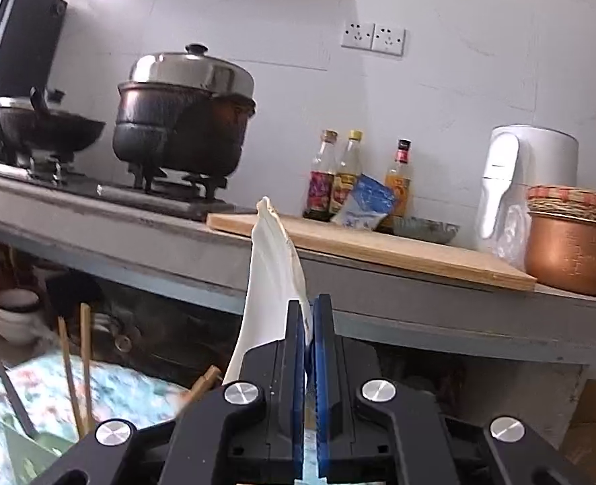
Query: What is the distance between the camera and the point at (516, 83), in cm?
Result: Approximately 97.8 centimetres
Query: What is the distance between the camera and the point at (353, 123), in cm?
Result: Approximately 105.3 centimetres
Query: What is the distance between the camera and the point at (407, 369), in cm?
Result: Approximately 90.8 centimetres
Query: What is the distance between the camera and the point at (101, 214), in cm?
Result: Approximately 56.1 centimetres
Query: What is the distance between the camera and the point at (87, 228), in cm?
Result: Approximately 56.6 centimetres
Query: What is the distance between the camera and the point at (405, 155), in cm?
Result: Approximately 100.4 centimetres
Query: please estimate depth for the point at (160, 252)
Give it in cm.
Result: Approximately 55.1 centimetres
